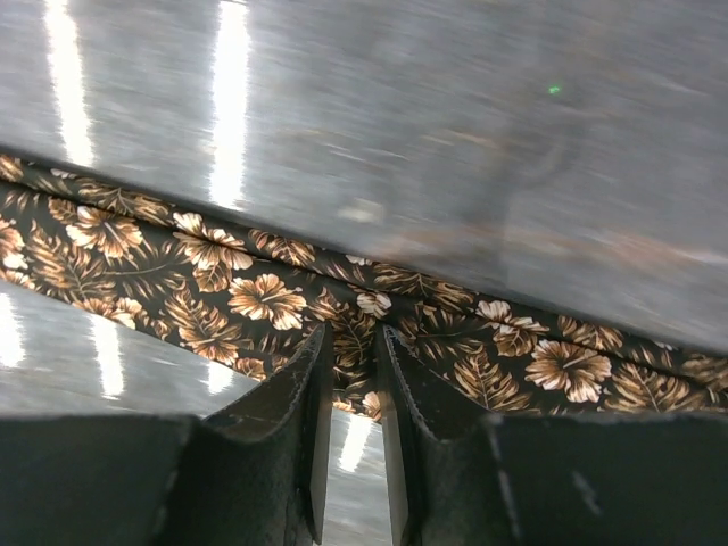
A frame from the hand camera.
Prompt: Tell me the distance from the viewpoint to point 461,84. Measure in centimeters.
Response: 11.1 cm.

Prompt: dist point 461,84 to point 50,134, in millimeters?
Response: 128 mm.

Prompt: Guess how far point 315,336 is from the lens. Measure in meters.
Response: 0.133 m.

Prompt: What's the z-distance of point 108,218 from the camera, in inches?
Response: 6.0 in.

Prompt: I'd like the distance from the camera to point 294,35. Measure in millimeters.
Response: 113 mm.

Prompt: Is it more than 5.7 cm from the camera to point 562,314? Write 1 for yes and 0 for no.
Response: 1

